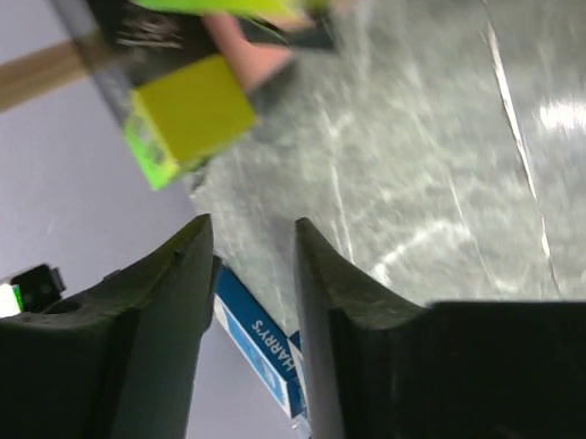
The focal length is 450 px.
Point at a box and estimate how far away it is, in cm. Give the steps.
Location: (256, 334)
Endpoints: (218, 282), (303, 398)
Span in pixels = √((303 - 218)² + (398 - 282)²) = 144 px
Actual span ≈ 18.0 cm
Distance = focal length · actual span / span in pixels = 450 · 18.0 / 144 = 56.2 cm
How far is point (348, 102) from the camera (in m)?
0.224
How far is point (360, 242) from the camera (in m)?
0.282
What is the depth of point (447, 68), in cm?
16.4
